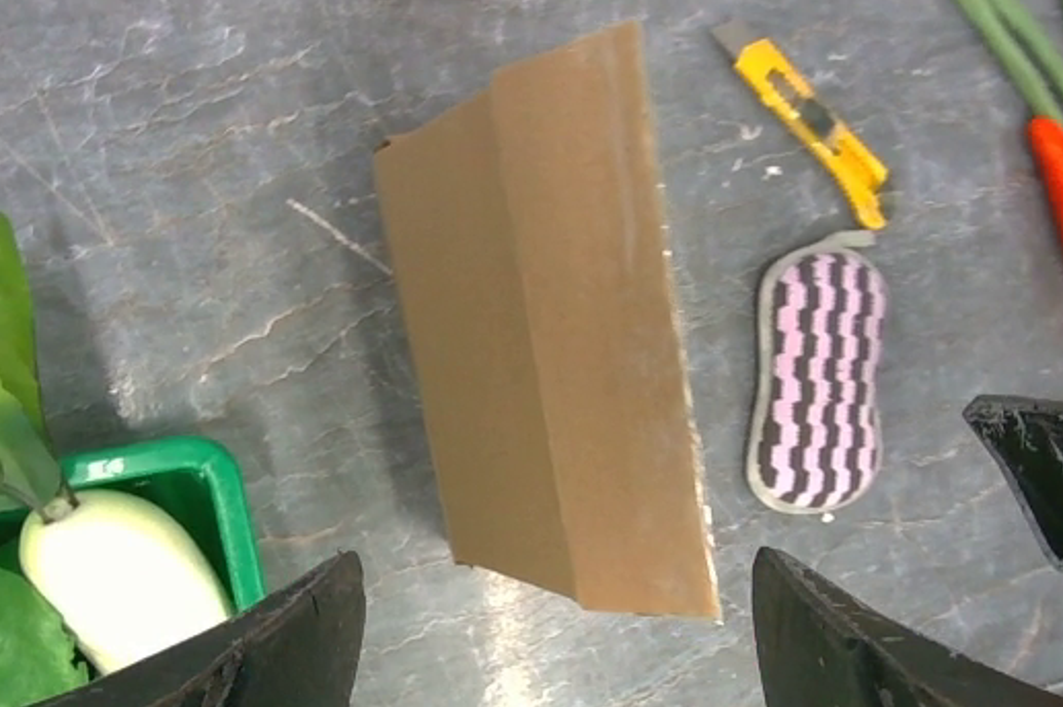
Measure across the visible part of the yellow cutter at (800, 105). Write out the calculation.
True size ≈ 13.3 cm
Edges: (732, 22), (883, 207)
Apparent size = sqrt((883 - 732)^2 + (207 - 22)^2) = 239 px
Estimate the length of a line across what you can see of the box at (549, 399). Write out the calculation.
True size ≈ 17.2 cm
Edges: (503, 70), (578, 601)
Apparent size = sqrt((578 - 503)^2 + (601 - 70)^2) = 536 px
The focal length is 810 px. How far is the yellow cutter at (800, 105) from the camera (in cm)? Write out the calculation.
Distance = focal length * true size / apparent size = 810 * 13.3 / 239 = 45.1 cm
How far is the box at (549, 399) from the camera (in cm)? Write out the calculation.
Distance = focal length * true size / apparent size = 810 * 17.2 / 536 = 26.0 cm
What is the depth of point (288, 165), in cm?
35.3
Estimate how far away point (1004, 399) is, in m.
0.33
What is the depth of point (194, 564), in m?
0.30
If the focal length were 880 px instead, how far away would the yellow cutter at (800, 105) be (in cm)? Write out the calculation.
Distance = focal length * true size / apparent size = 880 * 13.3 / 239 = 49.0 cm
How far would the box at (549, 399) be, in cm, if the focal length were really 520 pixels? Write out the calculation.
Distance = focal length * true size / apparent size = 520 * 17.2 / 536 = 16.7 cm
